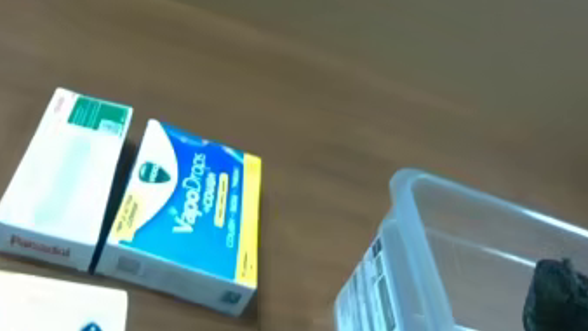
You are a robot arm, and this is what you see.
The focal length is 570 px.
Q1. What's the minimum gripper opening that fits around the white Panadol box at (46, 223)?
A1. 4.8 cm

